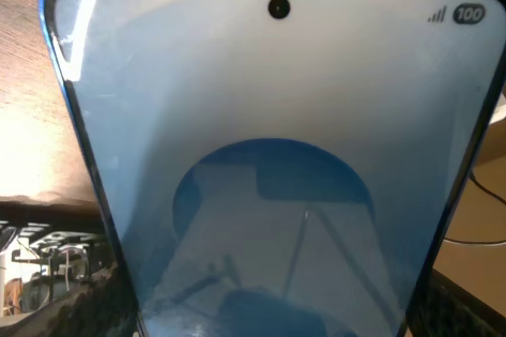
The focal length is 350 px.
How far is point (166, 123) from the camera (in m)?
0.064
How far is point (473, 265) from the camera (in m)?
0.741
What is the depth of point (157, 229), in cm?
7.7
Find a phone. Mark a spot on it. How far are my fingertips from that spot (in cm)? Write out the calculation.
Where the fingertips would meet: pixel (276, 283), depth: about 9.5 cm
Phone: pixel (282, 93), depth: about 6.1 cm
Ahead = object depth - fingertip depth = 6.1 - 9.5 = -3.4 cm
Right of the fingertips: about 0.2 cm
Down from the fingertips: about -4.5 cm
Total distance = sqrt(ahead^2 + right^2 + down^2) = sqrt((-3.4)^2 + 0.2^2 + (-4.5)^2) = 5.6 cm
